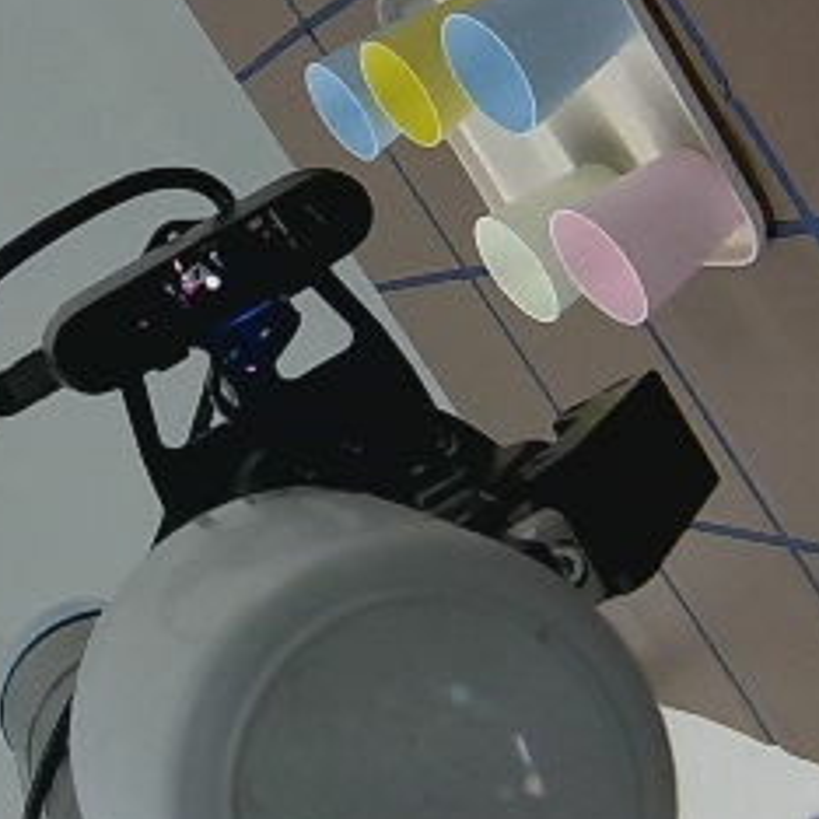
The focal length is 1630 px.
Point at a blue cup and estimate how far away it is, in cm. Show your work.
Location: (337, 89)
Opposite edges: (329, 52), (372, 160)
Span in pixels = √((372 - 329)² + (160 - 52)²) = 116 px
True span ≈ 7.9 cm
Distance from the camera = focal length · true span / span in pixels = 1630 · 7.9 / 116 = 111.0 cm
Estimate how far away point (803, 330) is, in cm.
93.1
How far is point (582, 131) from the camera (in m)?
1.014
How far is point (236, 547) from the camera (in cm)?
19.8
